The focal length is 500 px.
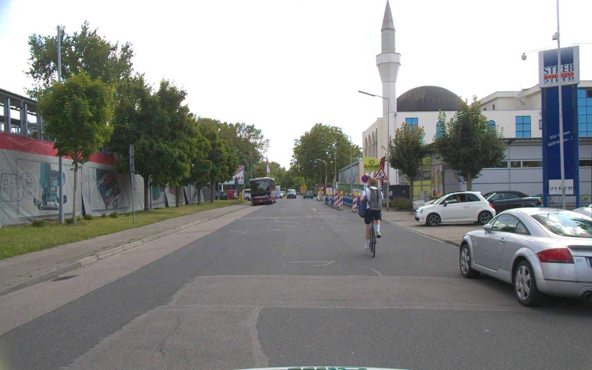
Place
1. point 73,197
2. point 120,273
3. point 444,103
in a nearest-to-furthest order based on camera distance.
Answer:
point 120,273 < point 73,197 < point 444,103

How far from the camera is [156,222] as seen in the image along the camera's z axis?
27.7m

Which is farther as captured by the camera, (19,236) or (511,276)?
(19,236)

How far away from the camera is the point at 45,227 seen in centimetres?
2238

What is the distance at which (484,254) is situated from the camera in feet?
28.8

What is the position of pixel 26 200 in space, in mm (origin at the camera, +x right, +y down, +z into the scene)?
(-12910, 846, 23454)

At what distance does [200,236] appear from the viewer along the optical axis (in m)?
19.0

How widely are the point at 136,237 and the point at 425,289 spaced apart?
563 inches

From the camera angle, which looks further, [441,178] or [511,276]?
[441,178]

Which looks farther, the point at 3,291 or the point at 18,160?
the point at 18,160

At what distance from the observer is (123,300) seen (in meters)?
7.55

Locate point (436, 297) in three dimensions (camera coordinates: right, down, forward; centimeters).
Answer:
(201, 163, 738)

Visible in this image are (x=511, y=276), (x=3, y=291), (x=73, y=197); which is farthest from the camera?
(x=73, y=197)

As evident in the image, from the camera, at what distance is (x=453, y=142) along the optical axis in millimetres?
30061

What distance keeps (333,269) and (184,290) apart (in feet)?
10.4

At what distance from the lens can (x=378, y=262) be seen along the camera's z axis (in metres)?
11.0

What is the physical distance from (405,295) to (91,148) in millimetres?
21838

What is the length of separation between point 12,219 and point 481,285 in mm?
21341

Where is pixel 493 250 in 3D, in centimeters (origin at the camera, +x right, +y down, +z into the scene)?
(323, 110, 834)

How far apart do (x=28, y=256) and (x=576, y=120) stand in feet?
57.2

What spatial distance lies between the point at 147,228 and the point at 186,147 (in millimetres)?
12078

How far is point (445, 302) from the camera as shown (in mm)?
6990

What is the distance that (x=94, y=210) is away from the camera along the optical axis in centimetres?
3123
